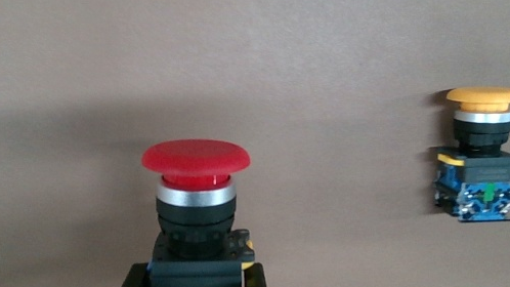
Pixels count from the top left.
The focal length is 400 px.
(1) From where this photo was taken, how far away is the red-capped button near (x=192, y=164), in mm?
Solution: 129mm
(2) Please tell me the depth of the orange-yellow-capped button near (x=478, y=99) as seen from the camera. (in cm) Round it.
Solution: 22cm
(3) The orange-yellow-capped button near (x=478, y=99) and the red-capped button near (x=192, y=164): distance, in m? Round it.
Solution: 0.18m
